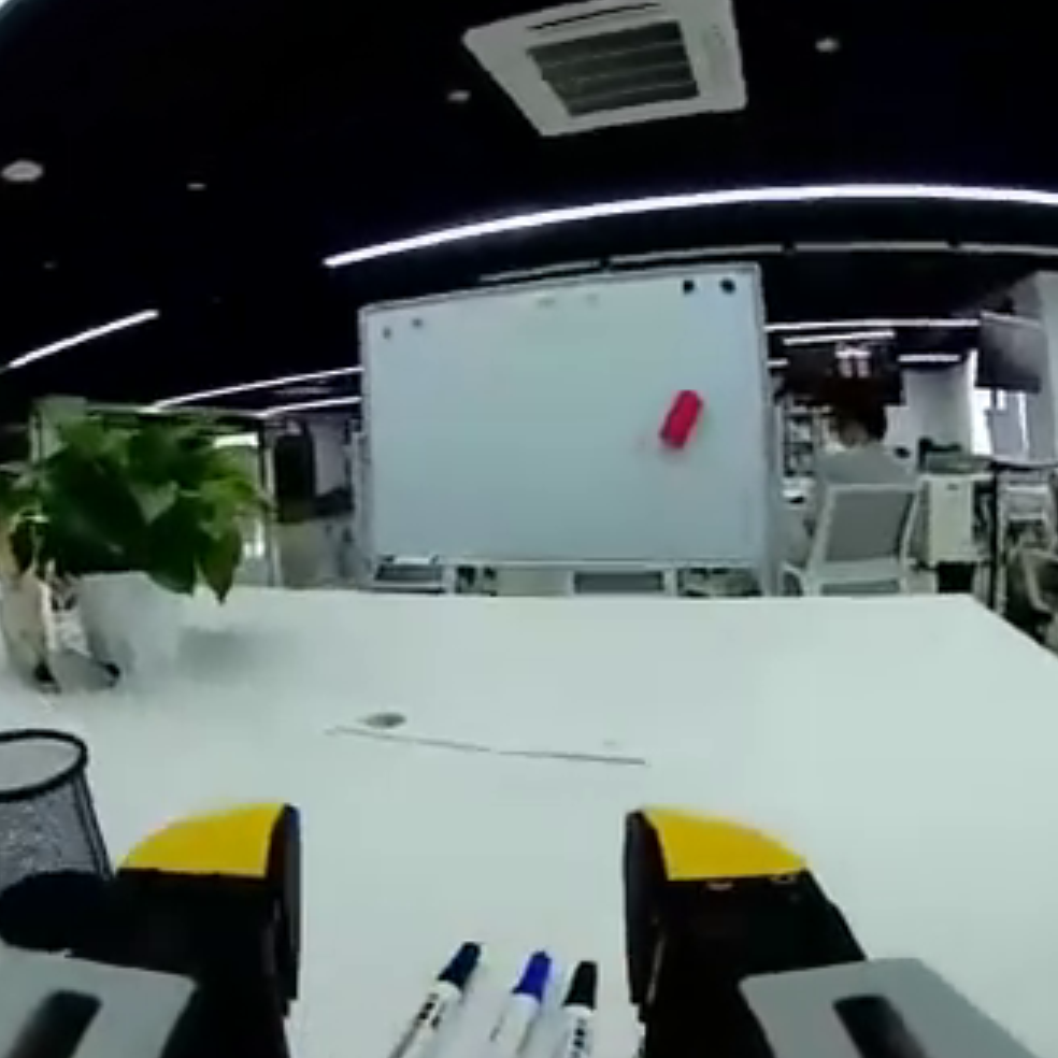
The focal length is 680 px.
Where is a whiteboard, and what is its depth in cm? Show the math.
Pixel: (520, 398)
Edge pixels: (566, 283), (574, 563)
Apparent size = sqrt((574 - 566)^2 + (563 - 283)^2) = 280 px
Physical size: about 61.6 cm
Distance from the camera = focal length * physical size / apparent size = 680 * 61.6 / 280 = 149.6 cm
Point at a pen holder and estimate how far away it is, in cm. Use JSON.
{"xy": [17, 791], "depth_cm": 25.4}
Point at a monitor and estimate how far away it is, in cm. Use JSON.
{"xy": [1001, 362], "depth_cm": 270.0}
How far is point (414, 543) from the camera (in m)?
1.590
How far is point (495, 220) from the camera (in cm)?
421.0
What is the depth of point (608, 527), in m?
1.410
